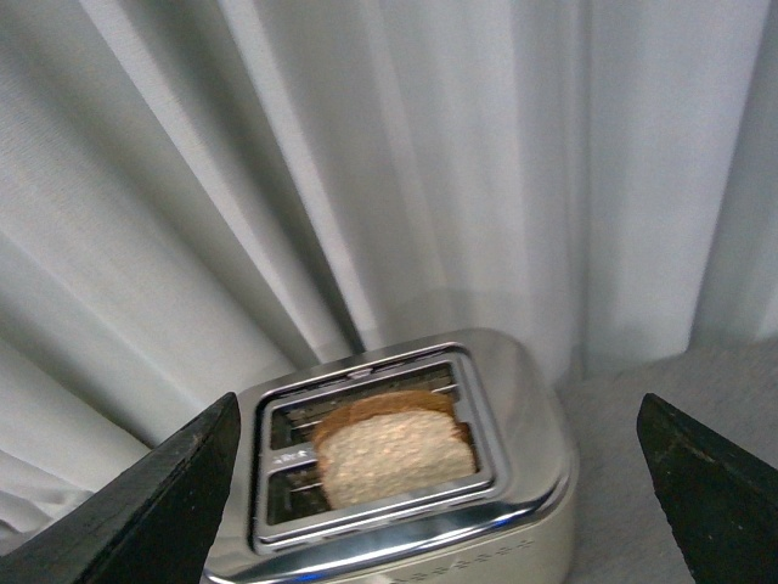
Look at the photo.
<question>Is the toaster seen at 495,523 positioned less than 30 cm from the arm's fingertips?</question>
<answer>Yes</answer>
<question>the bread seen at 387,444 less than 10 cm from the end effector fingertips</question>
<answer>No</answer>
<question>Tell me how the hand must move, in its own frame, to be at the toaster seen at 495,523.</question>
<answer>Right: 5.1 cm; down: 17.3 cm; forward: 9.3 cm</answer>
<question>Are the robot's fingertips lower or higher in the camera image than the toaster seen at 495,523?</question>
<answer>Higher</answer>
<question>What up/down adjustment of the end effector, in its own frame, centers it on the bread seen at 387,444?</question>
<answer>Down: 15.8 cm</answer>
